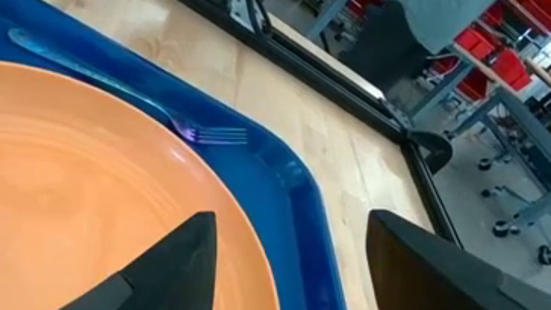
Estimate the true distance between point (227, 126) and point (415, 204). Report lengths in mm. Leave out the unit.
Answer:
306
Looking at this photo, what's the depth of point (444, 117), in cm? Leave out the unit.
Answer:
411.6
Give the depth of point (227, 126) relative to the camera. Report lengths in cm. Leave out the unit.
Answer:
43.9
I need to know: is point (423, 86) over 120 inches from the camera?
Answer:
yes
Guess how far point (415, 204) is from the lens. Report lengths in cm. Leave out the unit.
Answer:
63.4
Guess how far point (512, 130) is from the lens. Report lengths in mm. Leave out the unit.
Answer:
3775
